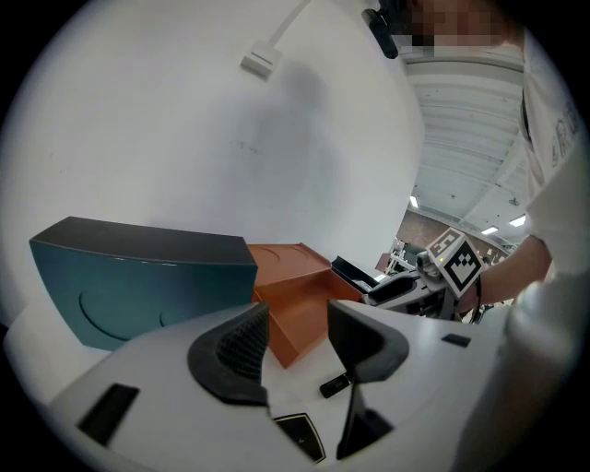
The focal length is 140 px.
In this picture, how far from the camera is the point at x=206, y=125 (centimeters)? 25.4
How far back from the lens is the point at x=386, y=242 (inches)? 54.8
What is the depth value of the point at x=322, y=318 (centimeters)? 27.0
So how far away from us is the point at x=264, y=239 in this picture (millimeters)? 483
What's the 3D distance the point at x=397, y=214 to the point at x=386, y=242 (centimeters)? 33.7
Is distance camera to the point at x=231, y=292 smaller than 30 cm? Yes.
